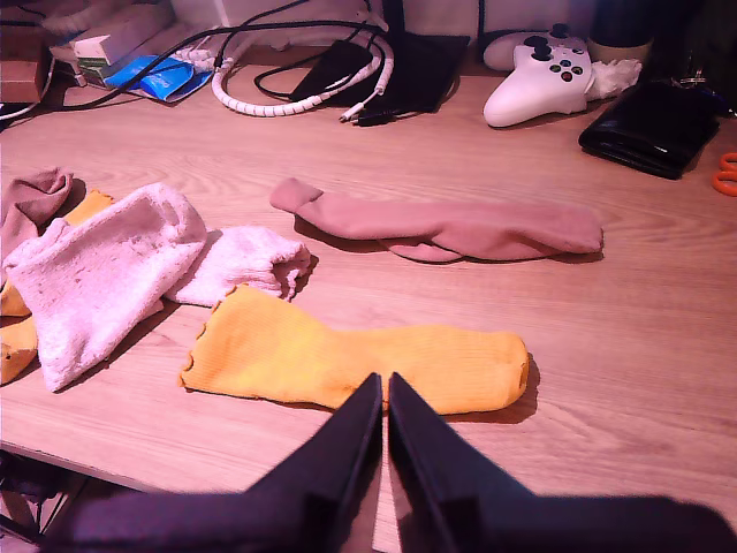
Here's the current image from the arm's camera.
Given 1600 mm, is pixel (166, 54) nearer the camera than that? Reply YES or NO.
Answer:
YES
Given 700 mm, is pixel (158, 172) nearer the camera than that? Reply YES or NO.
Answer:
YES
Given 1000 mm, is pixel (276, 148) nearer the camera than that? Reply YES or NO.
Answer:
YES
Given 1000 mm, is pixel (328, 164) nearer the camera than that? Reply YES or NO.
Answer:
YES
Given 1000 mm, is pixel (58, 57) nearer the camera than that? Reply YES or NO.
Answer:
YES
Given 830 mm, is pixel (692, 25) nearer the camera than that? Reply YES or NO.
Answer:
YES
